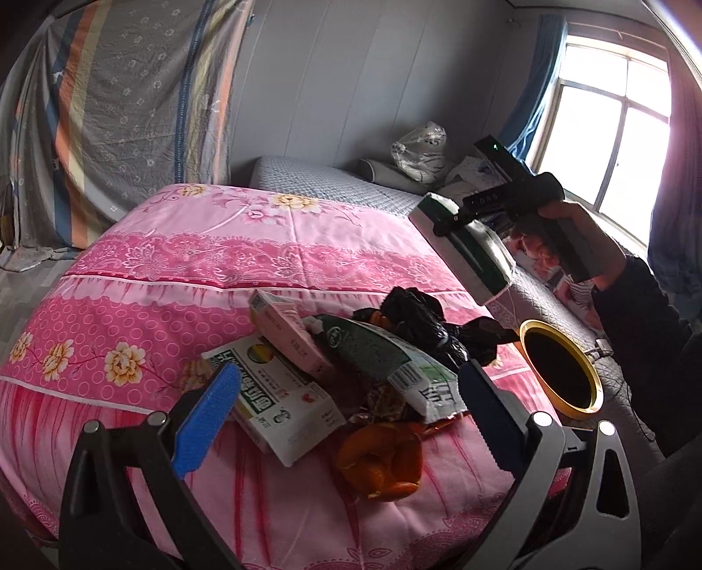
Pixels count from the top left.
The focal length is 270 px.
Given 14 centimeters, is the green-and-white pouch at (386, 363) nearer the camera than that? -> No.
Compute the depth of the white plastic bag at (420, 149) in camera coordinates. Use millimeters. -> Approximately 1830 millimeters.
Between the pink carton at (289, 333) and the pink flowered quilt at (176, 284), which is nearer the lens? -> It looks like the pink carton is nearer.
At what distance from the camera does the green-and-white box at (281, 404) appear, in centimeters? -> 18.2 centimeters or so.
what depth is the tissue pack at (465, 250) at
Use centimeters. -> Around 31.1 centimeters.
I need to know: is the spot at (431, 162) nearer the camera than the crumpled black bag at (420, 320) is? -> No.
